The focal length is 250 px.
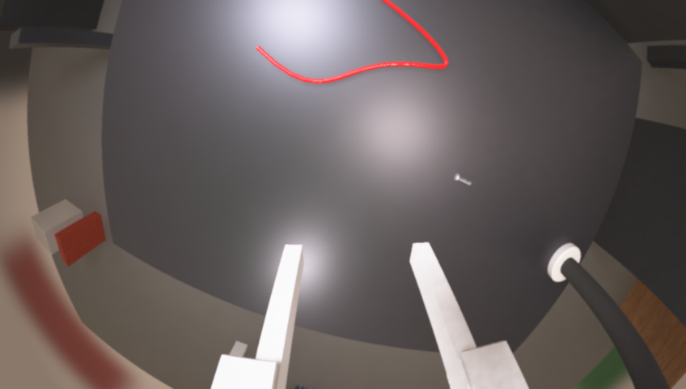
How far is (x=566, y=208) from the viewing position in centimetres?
36.3

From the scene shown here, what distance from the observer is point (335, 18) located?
30.5 cm

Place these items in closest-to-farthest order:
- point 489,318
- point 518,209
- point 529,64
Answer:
point 529,64 < point 518,209 < point 489,318

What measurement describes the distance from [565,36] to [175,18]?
2.291 ft

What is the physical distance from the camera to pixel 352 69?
33.0 cm

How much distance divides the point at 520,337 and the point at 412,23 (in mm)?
754

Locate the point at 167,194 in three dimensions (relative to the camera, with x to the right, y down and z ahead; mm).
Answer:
(-350, -1, 424)

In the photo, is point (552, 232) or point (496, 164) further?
point (552, 232)

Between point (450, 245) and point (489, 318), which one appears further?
point (489, 318)

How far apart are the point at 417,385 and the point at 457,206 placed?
2.344m

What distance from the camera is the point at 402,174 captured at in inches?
14.74

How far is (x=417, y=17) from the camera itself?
294 mm

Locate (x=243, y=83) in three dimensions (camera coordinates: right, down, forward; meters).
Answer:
(-0.153, -0.171, 0.347)

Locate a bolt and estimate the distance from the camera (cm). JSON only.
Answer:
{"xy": [462, 179], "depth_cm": 36.1}

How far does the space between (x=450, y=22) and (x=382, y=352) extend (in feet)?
6.632

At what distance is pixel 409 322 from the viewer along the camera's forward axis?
47.4cm

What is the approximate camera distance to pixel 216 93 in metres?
0.354

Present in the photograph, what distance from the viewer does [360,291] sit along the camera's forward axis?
454 millimetres
